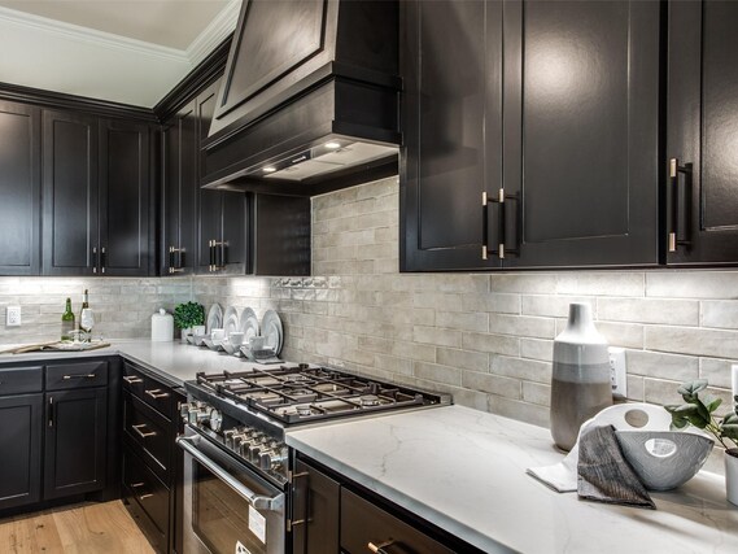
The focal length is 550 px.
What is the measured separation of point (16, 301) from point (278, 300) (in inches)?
75.2

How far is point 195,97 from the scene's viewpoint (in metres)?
3.12

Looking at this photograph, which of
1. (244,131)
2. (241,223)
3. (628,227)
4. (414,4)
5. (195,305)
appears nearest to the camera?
(628,227)

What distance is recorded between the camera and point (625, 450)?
1.15m

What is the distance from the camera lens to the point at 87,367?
3.21 metres

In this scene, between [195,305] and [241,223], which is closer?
[241,223]

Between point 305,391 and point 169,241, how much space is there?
2031 mm

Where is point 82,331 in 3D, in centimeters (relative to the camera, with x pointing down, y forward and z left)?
(37, 366, 194)

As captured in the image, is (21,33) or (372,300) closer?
(372,300)

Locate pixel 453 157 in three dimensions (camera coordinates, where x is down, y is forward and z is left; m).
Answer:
(-0.32, 1.50, -0.23)

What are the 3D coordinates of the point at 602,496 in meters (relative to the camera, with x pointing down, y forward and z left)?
(0.43, 1.09, -0.46)

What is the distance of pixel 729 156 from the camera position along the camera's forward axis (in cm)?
94

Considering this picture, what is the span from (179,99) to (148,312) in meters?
1.63

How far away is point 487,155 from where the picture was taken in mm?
1398

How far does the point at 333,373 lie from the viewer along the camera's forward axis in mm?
2401

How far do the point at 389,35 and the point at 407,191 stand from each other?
0.51m

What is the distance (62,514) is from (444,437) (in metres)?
2.76

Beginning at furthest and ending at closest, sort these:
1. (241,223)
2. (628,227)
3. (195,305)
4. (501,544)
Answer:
(195,305), (241,223), (628,227), (501,544)

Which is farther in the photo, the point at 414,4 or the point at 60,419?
the point at 60,419

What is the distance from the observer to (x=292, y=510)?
5.01 feet

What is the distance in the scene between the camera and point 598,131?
1.15m

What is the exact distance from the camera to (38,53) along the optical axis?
11.7ft

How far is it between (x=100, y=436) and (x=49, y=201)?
1487 millimetres
